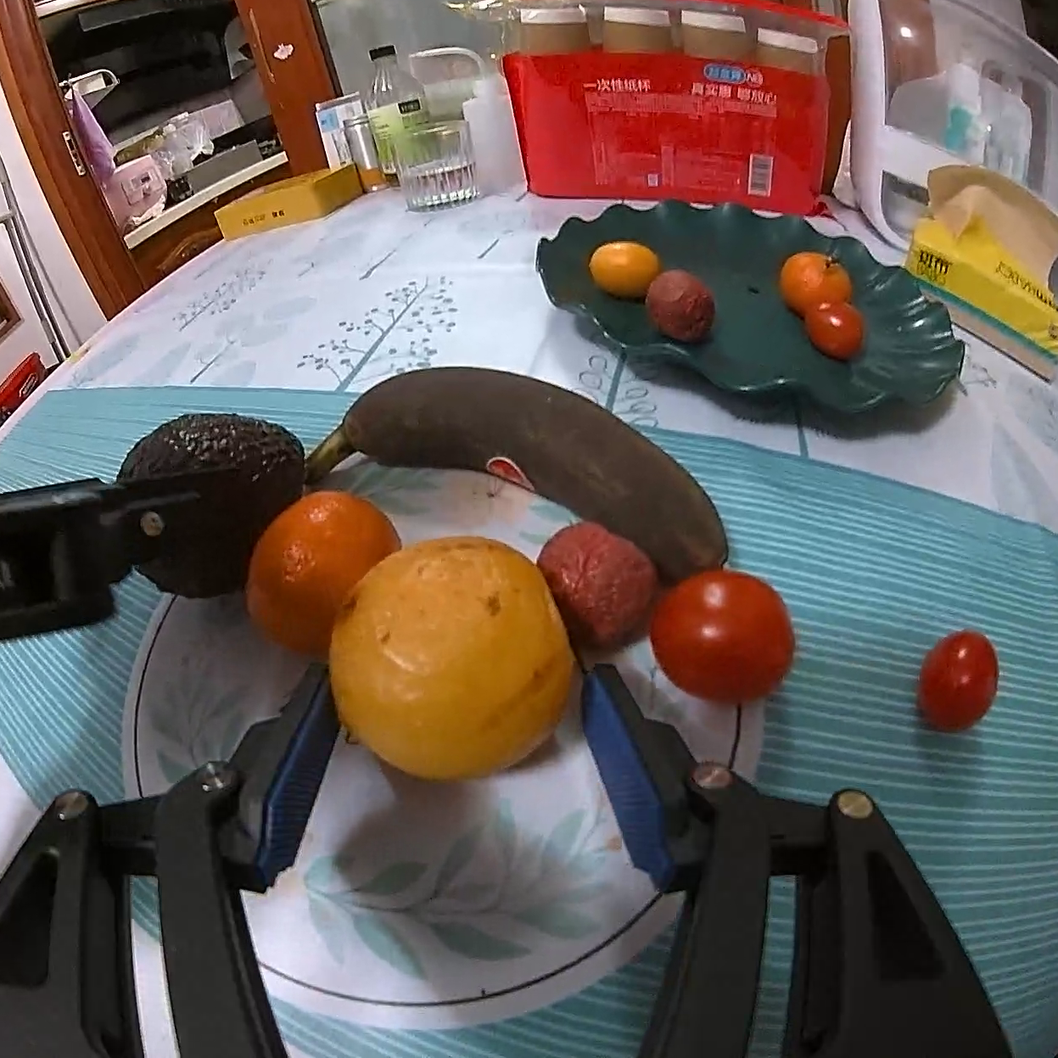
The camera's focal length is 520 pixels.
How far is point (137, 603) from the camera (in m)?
0.180
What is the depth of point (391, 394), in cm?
18.2
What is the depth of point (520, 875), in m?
0.103
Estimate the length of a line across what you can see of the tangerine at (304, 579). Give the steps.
Actual span ≈ 4.6 cm
Edge pixels: (265, 636), (360, 498)
Span in pixels = sqrt((360 - 265)^2 + (636 - 498)^2) = 168 px
